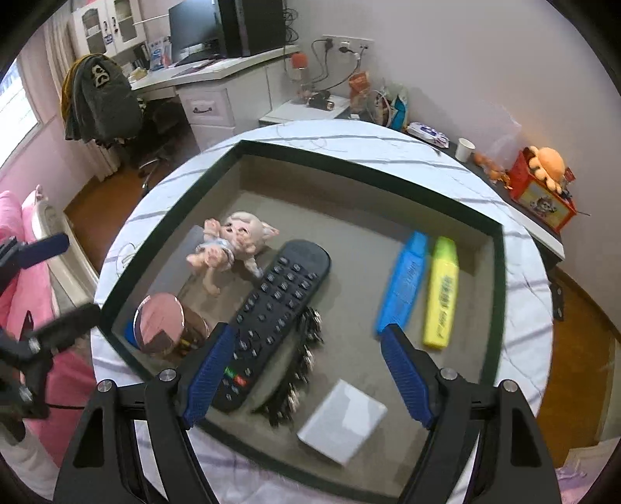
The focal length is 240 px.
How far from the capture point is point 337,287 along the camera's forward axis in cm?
19.9

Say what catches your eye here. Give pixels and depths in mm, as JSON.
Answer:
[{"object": "blue highlighter", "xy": [404, 283], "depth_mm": 184}, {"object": "grey floor", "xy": [349, 217], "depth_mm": 236}, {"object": "black spiky hair clip", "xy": [299, 372], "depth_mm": 154}, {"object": "white square charger block", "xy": [342, 423], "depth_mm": 127}, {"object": "yellow highlighter", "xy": [441, 299], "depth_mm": 174}, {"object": "black remote control", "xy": [272, 322], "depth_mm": 170}]

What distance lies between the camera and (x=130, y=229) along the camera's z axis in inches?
9.67

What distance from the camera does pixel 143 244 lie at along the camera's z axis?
165mm

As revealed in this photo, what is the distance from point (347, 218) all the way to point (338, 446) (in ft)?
0.66

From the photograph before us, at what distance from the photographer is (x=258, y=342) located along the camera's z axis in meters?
0.16

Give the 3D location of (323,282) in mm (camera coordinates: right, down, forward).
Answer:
(14, 15, 201)

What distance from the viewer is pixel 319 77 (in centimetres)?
91.9

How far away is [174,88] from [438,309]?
3.875ft

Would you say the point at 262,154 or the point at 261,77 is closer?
the point at 262,154

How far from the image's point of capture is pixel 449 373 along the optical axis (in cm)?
6.9

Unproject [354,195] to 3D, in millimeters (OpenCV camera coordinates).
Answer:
(46, -69, 225)

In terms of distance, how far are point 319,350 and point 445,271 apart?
0.13 meters

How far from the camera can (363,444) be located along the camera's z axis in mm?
136

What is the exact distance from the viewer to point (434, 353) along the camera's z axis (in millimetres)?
166

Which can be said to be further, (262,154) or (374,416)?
(262,154)

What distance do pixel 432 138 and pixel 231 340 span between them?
3.540 feet

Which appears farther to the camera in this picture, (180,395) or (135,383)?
(135,383)
